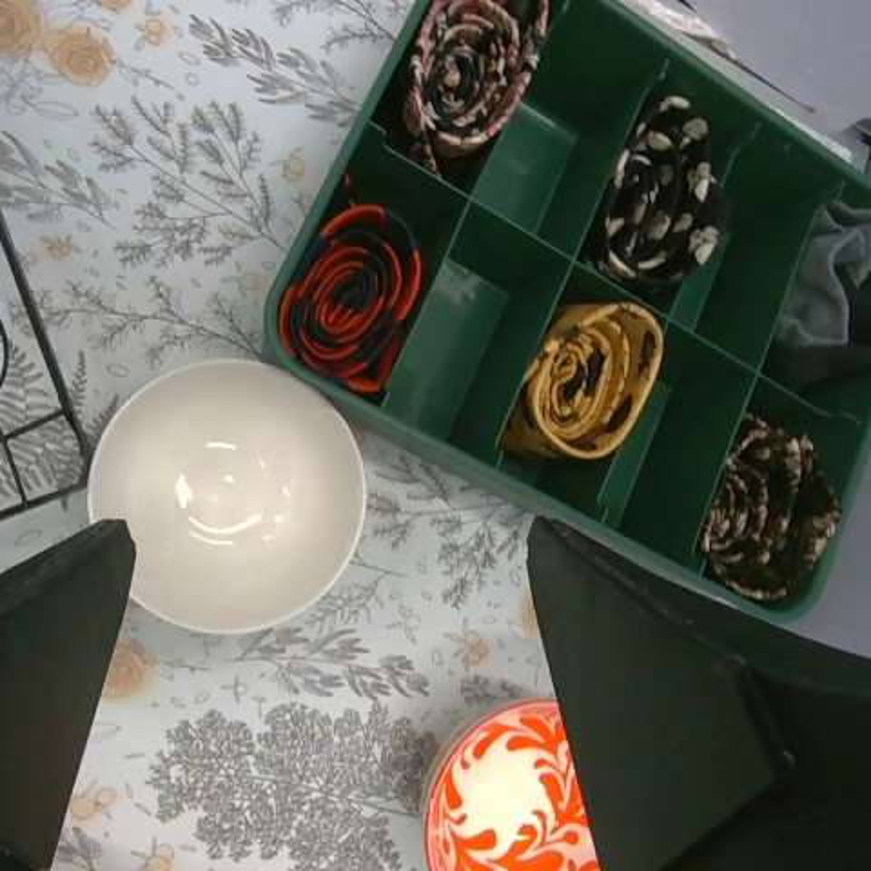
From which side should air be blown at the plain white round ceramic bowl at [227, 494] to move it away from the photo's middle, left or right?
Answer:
right
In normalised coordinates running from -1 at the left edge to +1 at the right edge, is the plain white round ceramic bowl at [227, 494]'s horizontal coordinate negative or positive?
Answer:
negative
